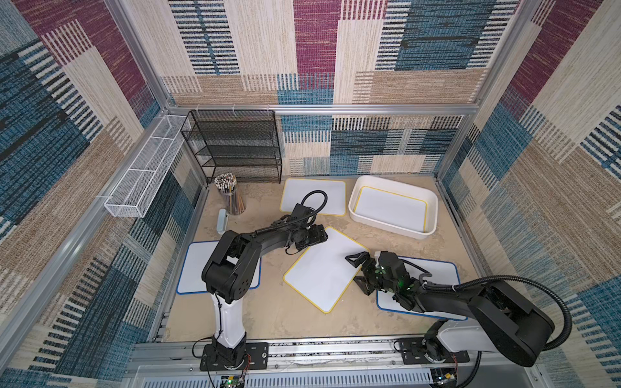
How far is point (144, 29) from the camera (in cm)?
76.1
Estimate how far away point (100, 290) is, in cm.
65.7
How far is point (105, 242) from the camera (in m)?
0.678
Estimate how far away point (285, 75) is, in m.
0.876
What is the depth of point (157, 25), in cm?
75.0
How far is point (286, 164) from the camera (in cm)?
120.9
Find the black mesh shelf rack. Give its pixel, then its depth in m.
(243, 143), 1.115 m
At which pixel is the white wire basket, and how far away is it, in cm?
(132, 197), 71.5 cm
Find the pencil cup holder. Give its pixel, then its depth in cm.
(226, 183), 95.9 cm
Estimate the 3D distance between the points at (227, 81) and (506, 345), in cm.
105.4
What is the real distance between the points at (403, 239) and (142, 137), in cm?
102.5
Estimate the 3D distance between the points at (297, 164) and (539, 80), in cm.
90.1
